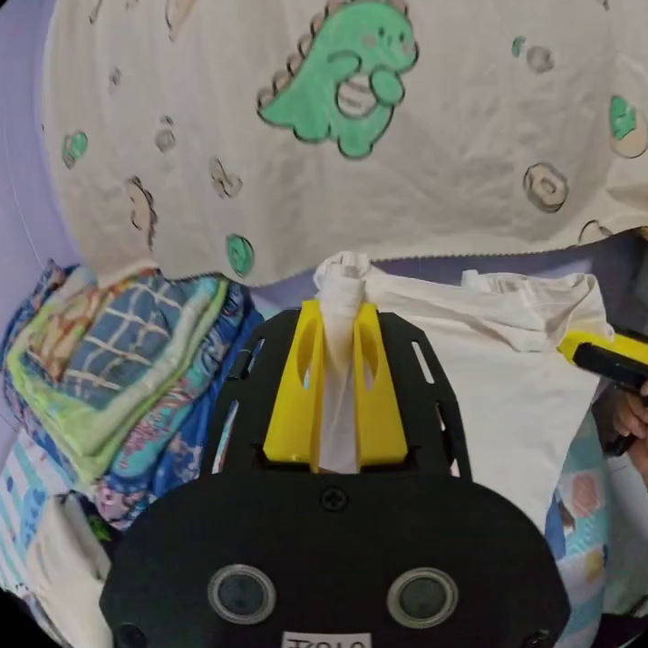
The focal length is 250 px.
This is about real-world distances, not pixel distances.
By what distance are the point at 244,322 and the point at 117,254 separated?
1.101 feet

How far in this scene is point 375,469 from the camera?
64 millimetres

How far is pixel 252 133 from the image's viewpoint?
0.215m

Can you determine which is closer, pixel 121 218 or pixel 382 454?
pixel 382 454

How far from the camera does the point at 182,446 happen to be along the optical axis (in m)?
0.334

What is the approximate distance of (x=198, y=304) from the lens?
0.445 metres

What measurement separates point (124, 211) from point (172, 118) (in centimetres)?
22.5

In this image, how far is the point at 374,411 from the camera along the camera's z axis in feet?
0.247

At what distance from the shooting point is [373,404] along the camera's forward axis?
0.077 meters

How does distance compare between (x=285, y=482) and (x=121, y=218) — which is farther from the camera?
(x=121, y=218)

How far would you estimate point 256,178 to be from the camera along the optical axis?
247mm

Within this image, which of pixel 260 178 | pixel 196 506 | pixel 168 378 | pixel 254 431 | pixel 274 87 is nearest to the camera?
pixel 196 506

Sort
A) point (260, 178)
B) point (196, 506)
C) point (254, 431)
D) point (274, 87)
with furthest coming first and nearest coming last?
point (260, 178) → point (274, 87) → point (254, 431) → point (196, 506)

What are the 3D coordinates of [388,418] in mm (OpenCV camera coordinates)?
(19, 29, 73)

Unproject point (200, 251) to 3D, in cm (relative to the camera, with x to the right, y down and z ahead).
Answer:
(-18.5, -10.4, 34.6)

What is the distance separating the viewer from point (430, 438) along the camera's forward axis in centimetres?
6.6

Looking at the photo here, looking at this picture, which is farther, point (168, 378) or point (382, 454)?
point (168, 378)

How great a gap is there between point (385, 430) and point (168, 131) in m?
0.386

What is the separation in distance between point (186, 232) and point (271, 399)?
13.82 inches

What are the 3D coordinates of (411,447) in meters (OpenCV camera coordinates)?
(0.024, 0.035, 0.065)

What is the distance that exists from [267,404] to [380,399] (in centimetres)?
3.5

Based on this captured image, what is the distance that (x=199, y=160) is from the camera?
0.250m

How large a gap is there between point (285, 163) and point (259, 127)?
1.95 inches
